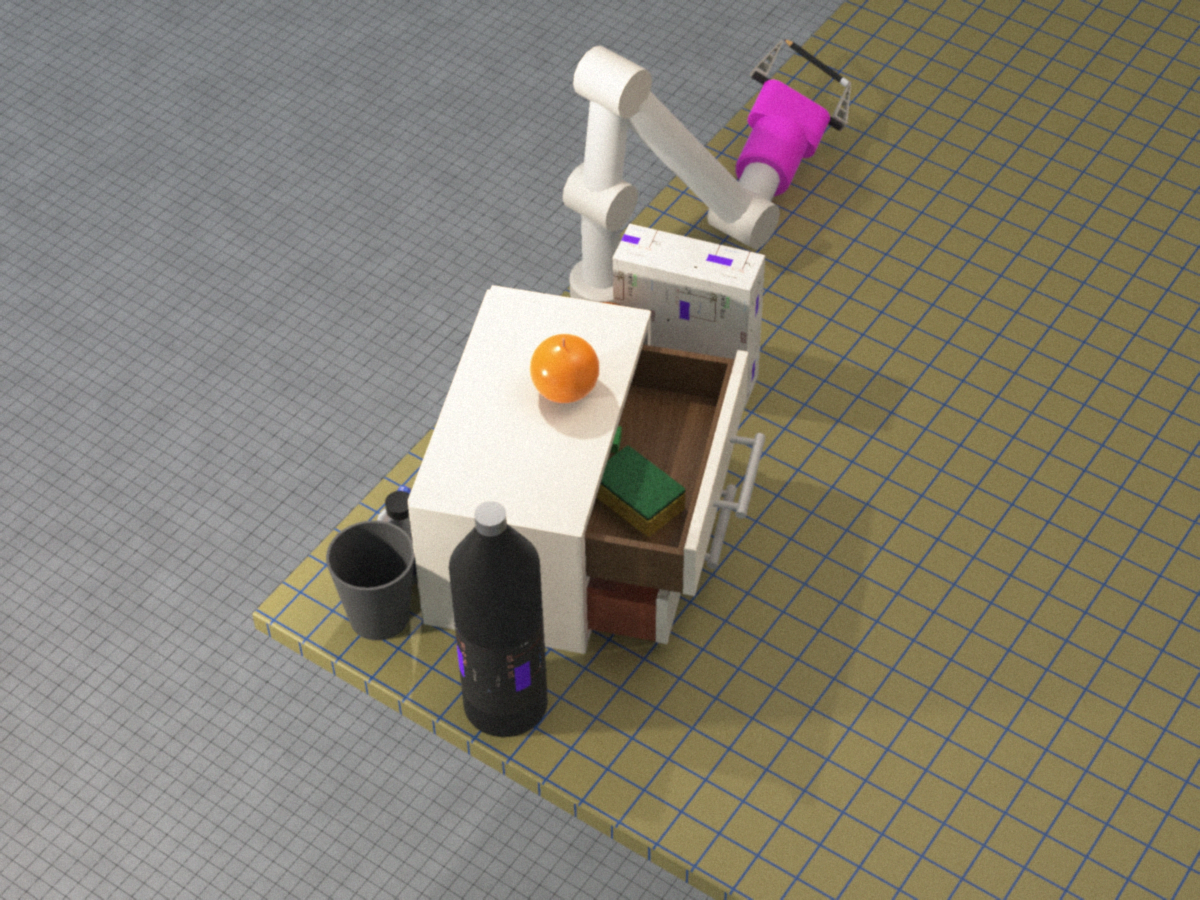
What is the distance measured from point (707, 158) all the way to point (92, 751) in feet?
4.393

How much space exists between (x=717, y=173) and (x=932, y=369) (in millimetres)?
341

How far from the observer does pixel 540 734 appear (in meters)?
2.279

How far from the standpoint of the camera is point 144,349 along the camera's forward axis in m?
3.756

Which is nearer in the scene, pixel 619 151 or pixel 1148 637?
pixel 1148 637

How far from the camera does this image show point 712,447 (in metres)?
2.288

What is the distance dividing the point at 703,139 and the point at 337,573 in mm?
1947

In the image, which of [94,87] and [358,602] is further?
[94,87]

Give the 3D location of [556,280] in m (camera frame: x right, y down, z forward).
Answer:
(-0.076, -0.294, 3.850)

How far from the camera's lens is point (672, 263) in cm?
244.2

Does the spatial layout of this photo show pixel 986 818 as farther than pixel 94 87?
No

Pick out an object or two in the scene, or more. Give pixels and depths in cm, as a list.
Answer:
- pencil (817, 63): 282.8 cm
- cup (372, 567): 236.9 cm

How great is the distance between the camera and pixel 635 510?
7.513ft

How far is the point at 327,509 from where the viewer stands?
3523mm

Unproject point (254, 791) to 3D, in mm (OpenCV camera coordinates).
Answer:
(-496, 490, 3184)

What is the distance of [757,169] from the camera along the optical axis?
8.798 ft

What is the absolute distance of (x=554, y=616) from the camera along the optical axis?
230.5 cm

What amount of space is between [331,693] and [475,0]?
5.401 feet
